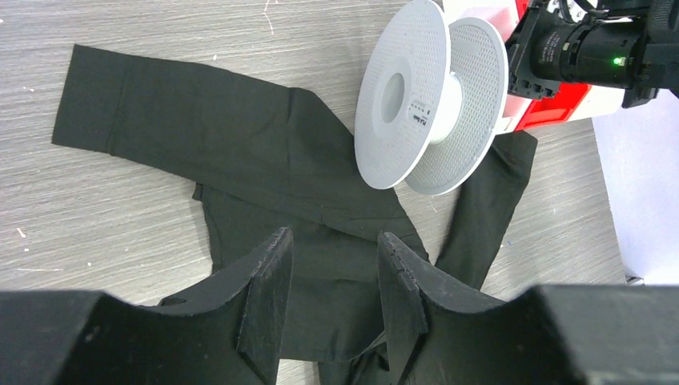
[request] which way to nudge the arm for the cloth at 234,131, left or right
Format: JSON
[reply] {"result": "left"}
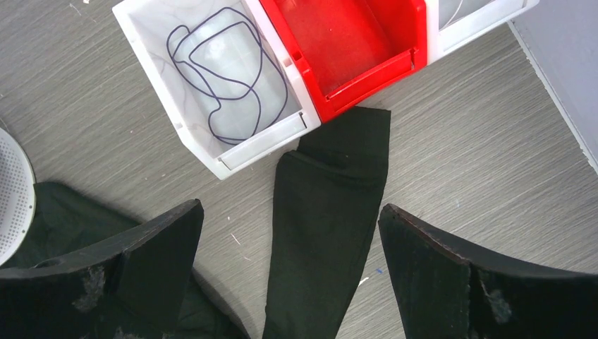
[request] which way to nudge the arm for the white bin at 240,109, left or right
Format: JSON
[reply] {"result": "left"}
